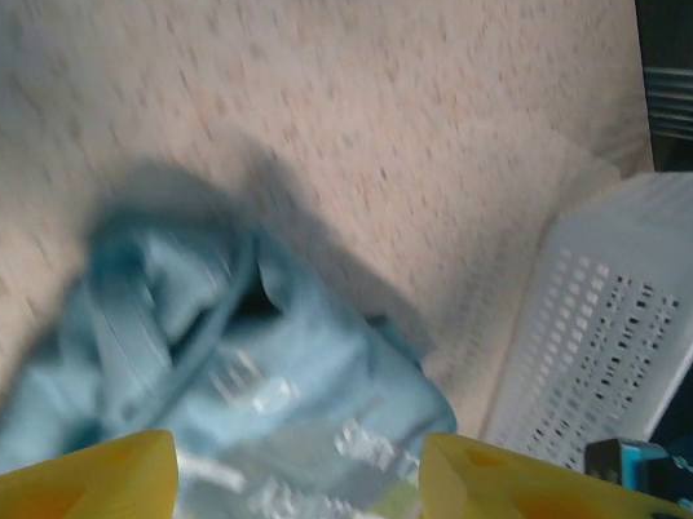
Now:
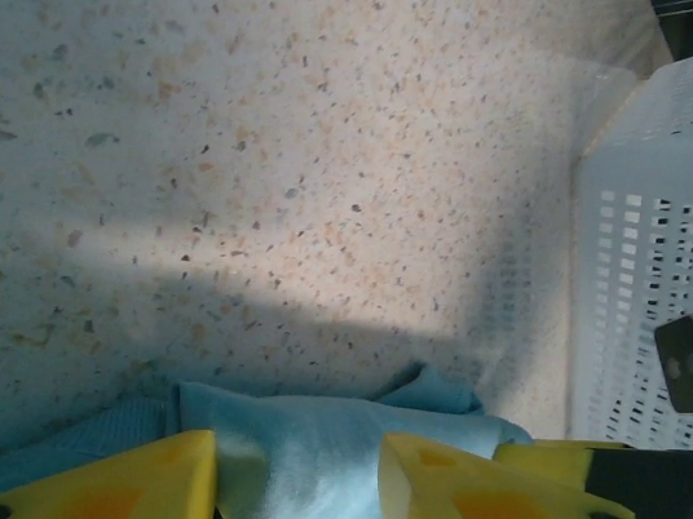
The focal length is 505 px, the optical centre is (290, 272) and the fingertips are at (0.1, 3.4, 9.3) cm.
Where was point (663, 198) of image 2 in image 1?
[607, 266]
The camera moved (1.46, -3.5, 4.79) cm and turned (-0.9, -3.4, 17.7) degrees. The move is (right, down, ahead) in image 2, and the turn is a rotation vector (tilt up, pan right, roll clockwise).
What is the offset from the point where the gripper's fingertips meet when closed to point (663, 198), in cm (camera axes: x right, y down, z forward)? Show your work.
Match in image 1: (607, 266)
Lens distortion: small
Corrected for the turn = (607, 266) rotated by (0.9, 3.4, -17.7) degrees = (632, 153)
Disparity in y = 153 − 198 = -45 px
Pixels from centre = 153 − 272 = -119 px
Depth = (focal length × move down − pixels from centre × move ahead) ÷ disparity = (505 × (-3.5) − (-119) × 4.79) ÷ (-45) = (-1767.5 − (-570.01)) ÷ (-45) = -1197.49 ÷ (-45) = 26.6 cm
Right of the camera ≈ 19.9 cm
Down from the camera ≈ -4.0 cm
From the fingertips = (right, down, depth) − fingertips = (19.9, -4.0, 26.6) − (0.1, 3.4, 9.3) = (19.8, -7.4, 17.3) cm
If I closed now, would that point be between the fingertips? no
